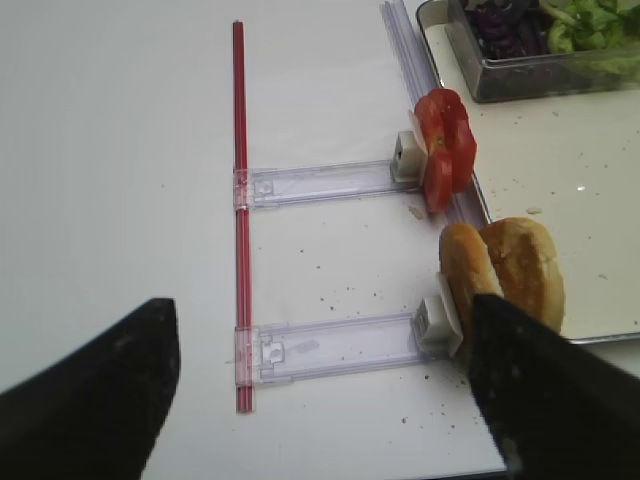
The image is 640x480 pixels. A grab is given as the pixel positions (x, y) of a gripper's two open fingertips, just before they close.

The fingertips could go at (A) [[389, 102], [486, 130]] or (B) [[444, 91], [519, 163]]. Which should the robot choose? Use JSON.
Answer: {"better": "A", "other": "slips"}

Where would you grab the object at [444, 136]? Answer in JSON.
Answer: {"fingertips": [[399, 114], [474, 189]]}

